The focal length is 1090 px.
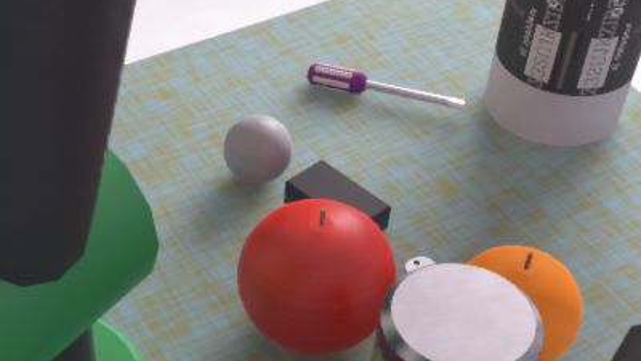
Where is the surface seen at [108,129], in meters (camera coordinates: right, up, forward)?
(-0.073, 0.018, 0.371)

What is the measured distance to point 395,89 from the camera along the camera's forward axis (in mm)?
755

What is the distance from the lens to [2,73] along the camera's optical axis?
1.038ft

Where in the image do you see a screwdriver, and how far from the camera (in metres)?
[361,84], 0.754 metres

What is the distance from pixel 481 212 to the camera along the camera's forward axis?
68.5cm

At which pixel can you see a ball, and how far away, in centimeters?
(257, 150), 66.0 centimeters

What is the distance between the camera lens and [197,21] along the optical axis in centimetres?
211.5

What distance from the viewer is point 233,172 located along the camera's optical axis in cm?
67.5

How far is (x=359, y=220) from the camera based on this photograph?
56.7 centimetres

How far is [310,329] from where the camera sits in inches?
21.56

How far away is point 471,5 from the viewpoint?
0.855 metres

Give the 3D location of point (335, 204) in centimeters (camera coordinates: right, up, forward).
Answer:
(0.8, -1.3, 57.4)
